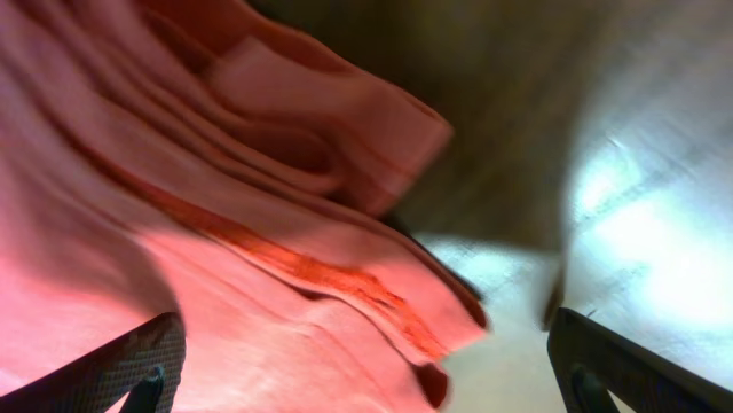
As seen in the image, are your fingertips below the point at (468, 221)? yes
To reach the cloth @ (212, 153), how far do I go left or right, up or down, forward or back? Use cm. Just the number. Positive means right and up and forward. [-2.4, 5.4, -1.4]
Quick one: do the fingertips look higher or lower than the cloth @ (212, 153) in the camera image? lower
